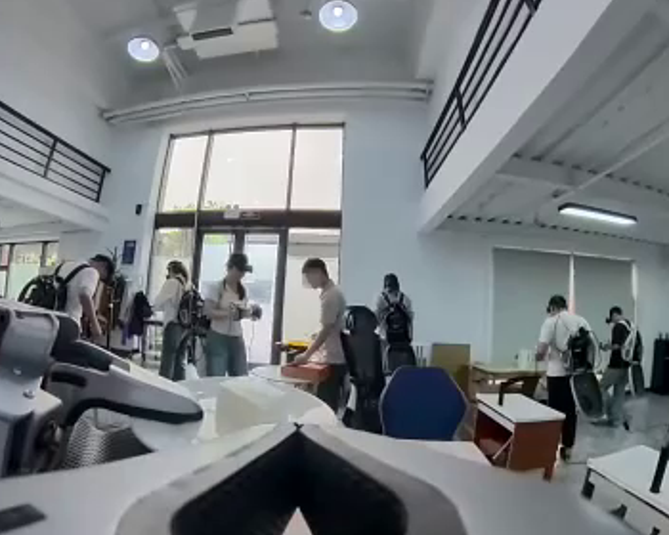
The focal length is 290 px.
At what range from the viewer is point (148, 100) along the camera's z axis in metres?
4.43

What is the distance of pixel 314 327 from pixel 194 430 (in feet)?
14.22

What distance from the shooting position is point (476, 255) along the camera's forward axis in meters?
4.18

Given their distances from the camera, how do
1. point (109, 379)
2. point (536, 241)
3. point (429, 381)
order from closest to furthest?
point (109, 379)
point (429, 381)
point (536, 241)

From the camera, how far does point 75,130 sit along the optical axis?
3.65 m

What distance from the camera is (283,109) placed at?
459.6cm

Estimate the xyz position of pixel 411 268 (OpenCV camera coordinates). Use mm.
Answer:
(1135, 11, 4198)

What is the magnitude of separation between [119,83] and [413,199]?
19.726 ft

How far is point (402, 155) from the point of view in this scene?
445.5 centimetres

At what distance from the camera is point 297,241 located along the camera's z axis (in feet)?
15.13

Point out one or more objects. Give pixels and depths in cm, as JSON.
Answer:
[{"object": "plate", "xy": [194, 423], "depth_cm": 15.3}]

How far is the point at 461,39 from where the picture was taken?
2.74m

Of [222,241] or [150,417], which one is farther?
[222,241]

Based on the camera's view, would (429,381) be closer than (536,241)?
Yes

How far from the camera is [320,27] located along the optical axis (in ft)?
12.95

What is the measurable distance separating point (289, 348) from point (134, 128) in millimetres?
5161

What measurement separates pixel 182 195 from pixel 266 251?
6.319 feet

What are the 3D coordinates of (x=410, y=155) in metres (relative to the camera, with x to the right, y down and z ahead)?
(1.220, -1.780, 4.447)
